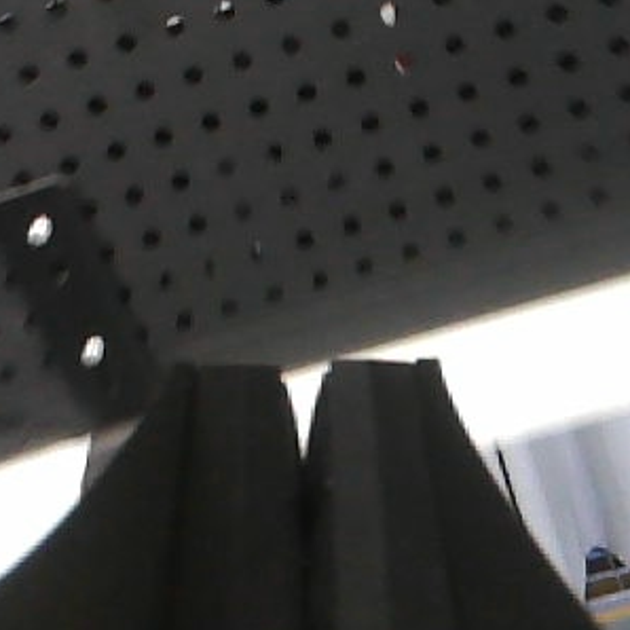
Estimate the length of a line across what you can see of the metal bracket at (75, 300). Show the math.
True span ≈ 3.1 cm
Edges: (33, 321), (117, 281)
Span in the image = √((117 − 33)² + (321 − 281)²) = 93 px
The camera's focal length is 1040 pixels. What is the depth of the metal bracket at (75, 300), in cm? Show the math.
Depth = focal length × true span ÷ span in the image = 1040 × 3.1 ÷ 93 = 34.7 cm
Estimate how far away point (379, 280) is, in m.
0.345
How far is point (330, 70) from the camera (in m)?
0.319
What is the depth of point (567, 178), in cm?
33.5
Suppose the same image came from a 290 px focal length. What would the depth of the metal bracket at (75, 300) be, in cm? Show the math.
Depth = focal length × true span ÷ span in the image = 290 × 3.1 ÷ 93 = 9.7 cm
